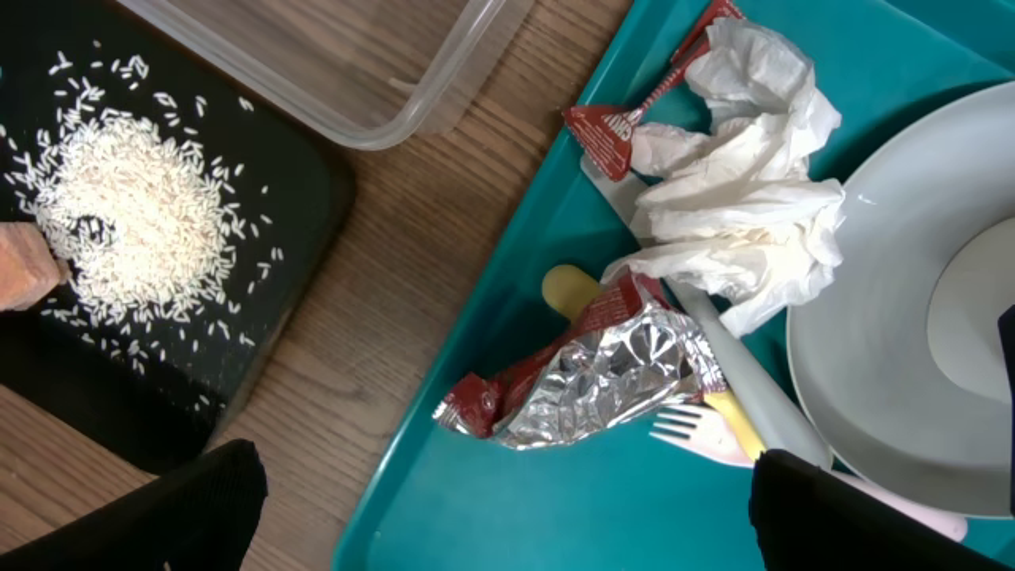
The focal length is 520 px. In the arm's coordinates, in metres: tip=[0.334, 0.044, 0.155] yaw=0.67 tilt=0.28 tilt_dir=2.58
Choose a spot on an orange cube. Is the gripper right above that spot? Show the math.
Orange cube: pixel (24, 260)
Where the gripper would land: (539, 296)
Error right in the image ~ -0.258 m
Error up in the image ~ 0.014 m
Image right, in the arm's axes = (cos(yaw), sin(yaw)) = (cos(0.67), sin(0.67)) = (0.784, 0.621)
Image up, in the arm's axes = (-sin(yaw), cos(yaw)) = (-0.621, 0.784)
Move = error right * image right + error up * image up = -0.258 * (0.784, 0.621) + 0.014 * (-0.621, 0.784) = (-0.211, -0.149) m
Target = tip + move = (0.334, 0.044) + (-0.211, -0.149) = (0.123, -0.105) m
Distance to move = sqrt((-0.211)**2 + (-0.149)**2) = 0.258 m
Lined up (within 0.02 m)? 0.258 >= 0.02, so no
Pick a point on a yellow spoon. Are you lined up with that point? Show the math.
Yellow spoon: pixel (566, 289)
Where the gripper would land: (539, 296)
Error right in the image ~ 0.012 m
Error up in the image ~ 0.004 m
Image right, in the arm's axes = (cos(yaw), sin(yaw)) = (cos(0.67), sin(0.67)) = (0.784, 0.621)
Image up, in the arm's axes = (-sin(yaw), cos(yaw)) = (-0.621, 0.784)
Move = error right * image right + error up * image up = 0.012 * (0.784, 0.621) + 0.004 * (-0.621, 0.784) = (0.007, 0.011) m
Target = tip + move = (0.334, 0.044) + (0.007, 0.011) = (0.341, 0.055) m
Distance to move = sqrt(0.007**2 + 0.011**2) = 0.013 m
Lined up (within 0.02 m)? 0.013 < 0.02, so yes
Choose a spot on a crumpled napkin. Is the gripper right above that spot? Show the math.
Crumpled napkin: pixel (746, 175)
Where the gripper would land: (539, 296)
Error right in the image ~ 0.077 m
Error up in the image ~ 0.057 m
Image right, in the arm's axes = (cos(yaw), sin(yaw)) = (cos(0.67), sin(0.67)) = (0.784, 0.621)
Image up, in the arm's axes = (-sin(yaw), cos(yaw)) = (-0.621, 0.784)
Move = error right * image right + error up * image up = 0.077 * (0.784, 0.621) + 0.057 * (-0.621, 0.784) = (0.025, 0.093) m
Target = tip + move = (0.334, 0.044) + (0.025, 0.093) = (0.359, 0.137) m
Distance to move = sqrt(0.025**2 + 0.093**2) = 0.096 m
Lined up (within 0.02 m)? 0.096 >= 0.02, so no
